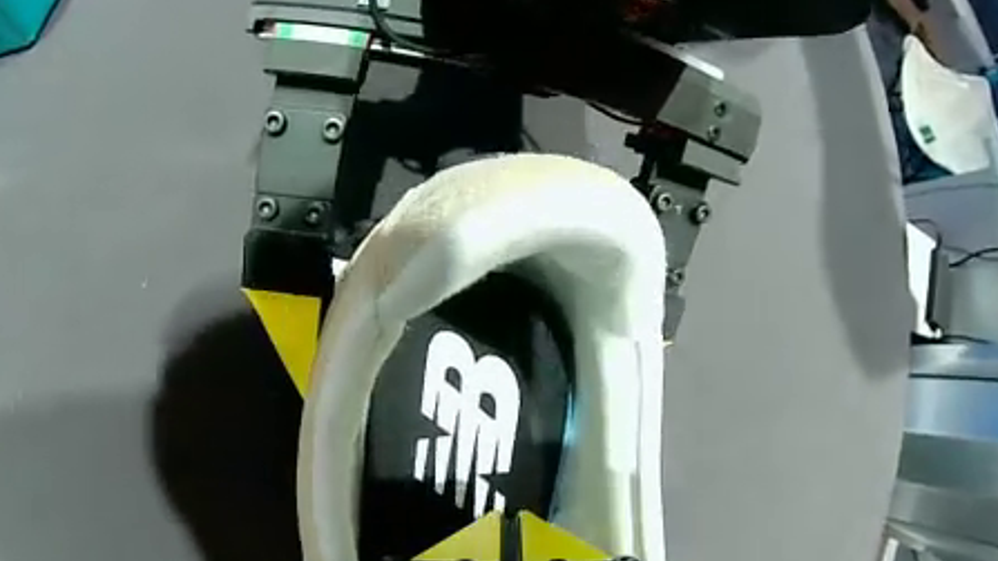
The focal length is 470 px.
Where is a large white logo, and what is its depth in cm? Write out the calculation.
Position in the image: (472, 394)
Edge pixels: (458, 506), (475, 359)
Size in pixels = √((475 - 458)² + (506 - 359)²) = 148 px
Physical size ≈ 4.4 cm
Depth = focal length × physical size / size in pixels = 470 × 4.4 / 148 = 14.0 cm
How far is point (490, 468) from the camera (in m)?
0.14
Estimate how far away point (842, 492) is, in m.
0.27
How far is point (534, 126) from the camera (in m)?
0.19
